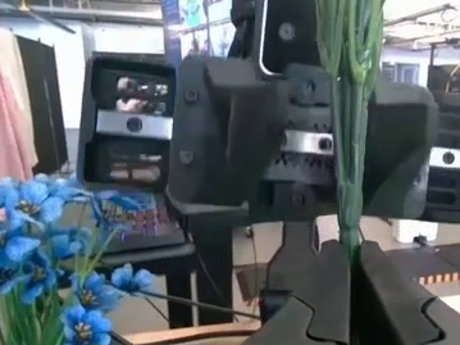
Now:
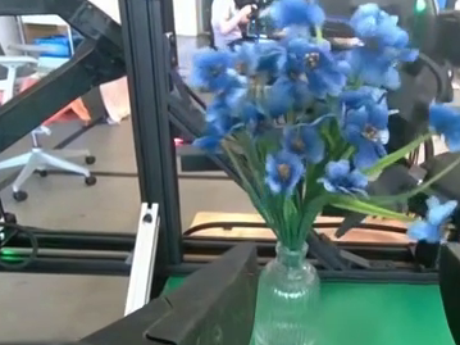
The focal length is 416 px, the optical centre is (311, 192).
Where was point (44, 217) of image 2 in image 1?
out of view
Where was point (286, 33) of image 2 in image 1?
moved
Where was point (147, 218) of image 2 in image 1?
out of view
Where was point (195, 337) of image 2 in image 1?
on the gripper
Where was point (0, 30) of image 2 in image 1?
out of view
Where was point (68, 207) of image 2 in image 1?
out of view
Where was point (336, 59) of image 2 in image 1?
moved
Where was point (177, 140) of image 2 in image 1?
out of view
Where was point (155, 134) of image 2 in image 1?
out of view
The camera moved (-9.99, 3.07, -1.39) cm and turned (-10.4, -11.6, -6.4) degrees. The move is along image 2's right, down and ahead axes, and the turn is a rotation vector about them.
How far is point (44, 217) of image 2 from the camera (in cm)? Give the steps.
Same point in image 1: out of view, so can't triangulate
Depth by eye: about 219.6 cm
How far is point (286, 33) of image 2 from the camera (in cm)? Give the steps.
Same point in image 1: it moved, so can't triangulate
Depth by eye: about 25.6 cm
